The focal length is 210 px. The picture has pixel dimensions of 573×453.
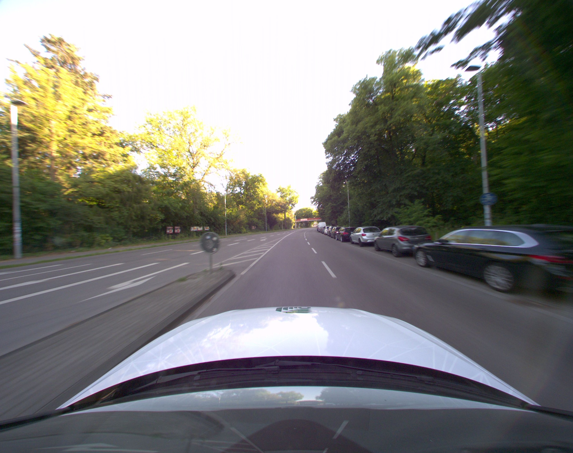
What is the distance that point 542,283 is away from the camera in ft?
13.5

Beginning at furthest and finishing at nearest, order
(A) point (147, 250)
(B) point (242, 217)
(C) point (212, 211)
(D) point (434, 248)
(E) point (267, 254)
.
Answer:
(B) point (242, 217), (C) point (212, 211), (A) point (147, 250), (E) point (267, 254), (D) point (434, 248)

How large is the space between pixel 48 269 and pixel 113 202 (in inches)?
486

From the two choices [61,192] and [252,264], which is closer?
[252,264]

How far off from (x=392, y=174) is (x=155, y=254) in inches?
929

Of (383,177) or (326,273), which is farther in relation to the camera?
(383,177)

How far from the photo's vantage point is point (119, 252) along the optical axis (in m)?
15.0

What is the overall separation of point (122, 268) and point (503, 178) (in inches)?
647

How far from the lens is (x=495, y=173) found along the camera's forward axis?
30.9ft

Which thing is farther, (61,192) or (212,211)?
(212,211)

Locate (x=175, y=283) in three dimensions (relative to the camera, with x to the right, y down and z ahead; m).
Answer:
(-3.15, 1.57, 5.86)

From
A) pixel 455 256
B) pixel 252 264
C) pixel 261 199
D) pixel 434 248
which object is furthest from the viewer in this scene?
pixel 261 199

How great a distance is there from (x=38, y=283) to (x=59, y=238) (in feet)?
38.0

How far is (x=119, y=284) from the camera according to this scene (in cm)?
632

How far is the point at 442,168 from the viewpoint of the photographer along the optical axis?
69.0 ft

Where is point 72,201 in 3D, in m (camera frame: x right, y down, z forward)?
(-17.41, -1.90, 17.11)

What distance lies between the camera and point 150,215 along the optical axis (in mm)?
21599

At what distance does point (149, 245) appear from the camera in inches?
860

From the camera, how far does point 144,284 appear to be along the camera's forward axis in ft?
20.2

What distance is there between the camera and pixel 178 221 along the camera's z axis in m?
32.2

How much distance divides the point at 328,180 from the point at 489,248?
1934cm

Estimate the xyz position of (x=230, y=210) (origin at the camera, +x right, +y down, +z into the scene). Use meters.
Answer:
(-12.79, -3.19, 45.29)

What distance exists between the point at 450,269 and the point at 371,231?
8.85 meters
